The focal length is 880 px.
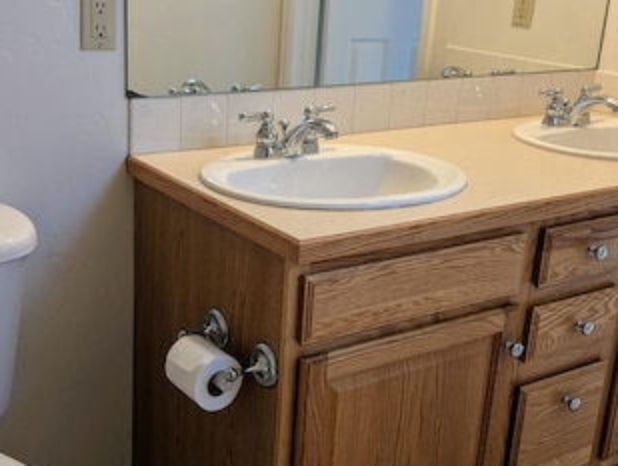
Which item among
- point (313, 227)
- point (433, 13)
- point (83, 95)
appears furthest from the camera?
point (433, 13)

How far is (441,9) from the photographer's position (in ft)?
6.92

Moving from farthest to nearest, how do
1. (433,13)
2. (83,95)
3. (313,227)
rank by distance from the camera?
(433,13), (83,95), (313,227)

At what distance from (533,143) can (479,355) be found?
0.60 meters

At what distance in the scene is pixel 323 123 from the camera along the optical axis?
1.71 metres

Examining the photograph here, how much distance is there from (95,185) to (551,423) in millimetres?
1026

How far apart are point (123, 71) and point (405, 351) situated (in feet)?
2.35

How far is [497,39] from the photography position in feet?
7.38

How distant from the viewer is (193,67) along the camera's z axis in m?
1.70

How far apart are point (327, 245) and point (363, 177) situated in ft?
1.66

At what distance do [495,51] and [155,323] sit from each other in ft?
3.74

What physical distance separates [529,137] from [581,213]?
1.33 ft

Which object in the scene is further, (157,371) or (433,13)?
(433,13)

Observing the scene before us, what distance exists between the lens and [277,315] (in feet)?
4.41

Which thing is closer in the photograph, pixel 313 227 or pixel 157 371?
pixel 313 227

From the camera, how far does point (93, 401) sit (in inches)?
69.4

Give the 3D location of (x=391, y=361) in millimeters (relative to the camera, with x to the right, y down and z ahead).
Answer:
(136, 214, 1467)

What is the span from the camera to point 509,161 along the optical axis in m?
1.85

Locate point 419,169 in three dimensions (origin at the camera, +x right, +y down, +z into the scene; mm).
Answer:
(210, -122, 1708)

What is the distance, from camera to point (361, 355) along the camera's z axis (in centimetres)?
142

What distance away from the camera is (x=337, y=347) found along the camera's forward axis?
140 cm

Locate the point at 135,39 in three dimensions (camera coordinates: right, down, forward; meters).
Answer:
(-0.32, -0.36, 1.60)
